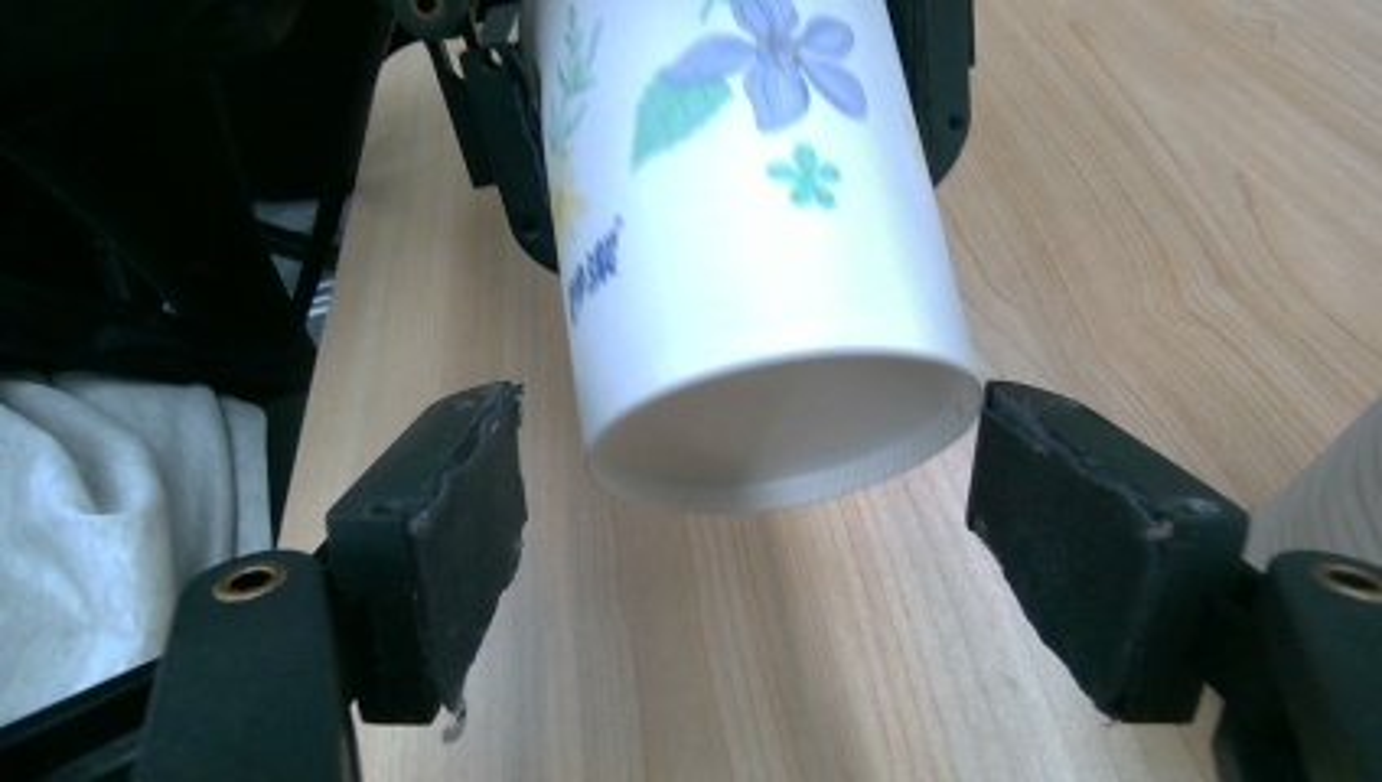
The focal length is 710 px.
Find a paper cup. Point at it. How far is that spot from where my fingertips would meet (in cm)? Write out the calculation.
Where the fingertips would meet: at (745, 432), depth: about 11.2 cm
Paper cup: at (774, 353), depth: about 8.0 cm
Forward = object depth - fingertip depth = 8.0 - 11.2 = -3.2 cm
Right of the fingertips: about 0.1 cm
Down from the fingertips: about -1.1 cm
Straight-line distance = sqrt(forward^2 + right^2 + down^2) = sqrt((-3.2)^2 + 0.1^2 + (-1.1)^2) = 3.4 cm
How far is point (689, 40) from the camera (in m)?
0.090
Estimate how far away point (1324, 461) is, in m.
0.136
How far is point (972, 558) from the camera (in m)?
0.188
